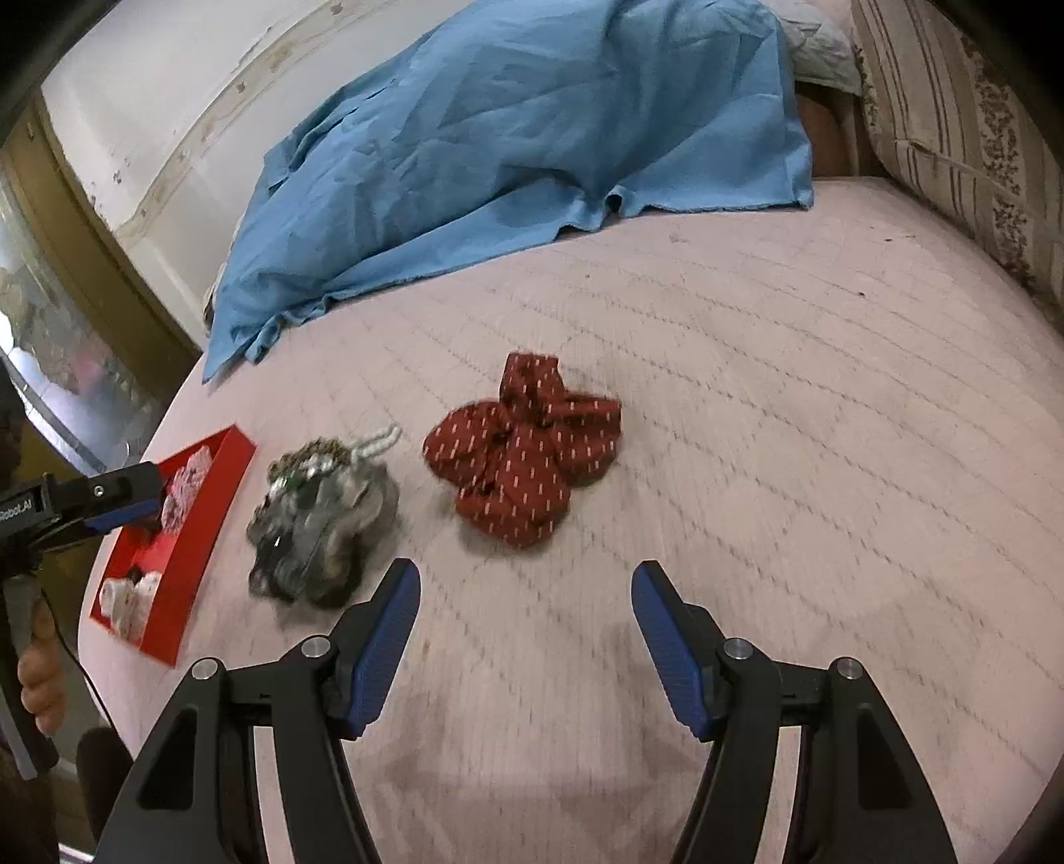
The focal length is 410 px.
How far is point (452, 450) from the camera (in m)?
0.178
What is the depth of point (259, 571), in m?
0.178
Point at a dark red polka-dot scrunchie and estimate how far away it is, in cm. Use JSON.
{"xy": [511, 454], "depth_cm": 17.1}
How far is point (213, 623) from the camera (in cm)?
21.7
